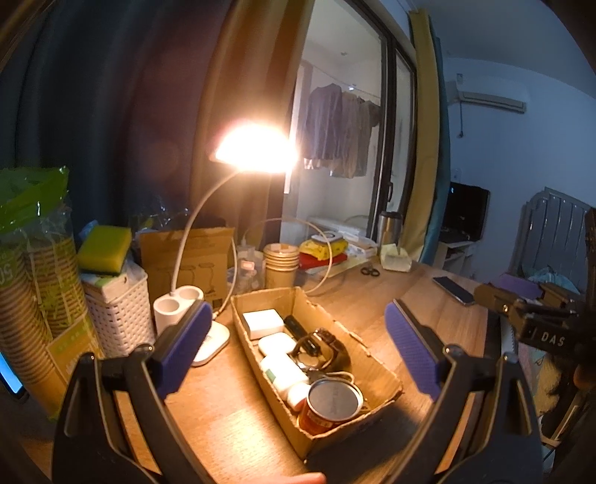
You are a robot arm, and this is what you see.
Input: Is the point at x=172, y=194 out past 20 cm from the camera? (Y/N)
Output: Y
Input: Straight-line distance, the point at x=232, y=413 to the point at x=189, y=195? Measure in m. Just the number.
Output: 0.385
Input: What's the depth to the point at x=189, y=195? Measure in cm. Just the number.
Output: 41.4
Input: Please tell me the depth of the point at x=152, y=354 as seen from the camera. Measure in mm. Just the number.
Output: 63
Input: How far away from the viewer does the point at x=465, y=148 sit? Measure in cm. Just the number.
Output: 166.0
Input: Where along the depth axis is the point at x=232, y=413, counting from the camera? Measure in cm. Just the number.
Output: 20.3
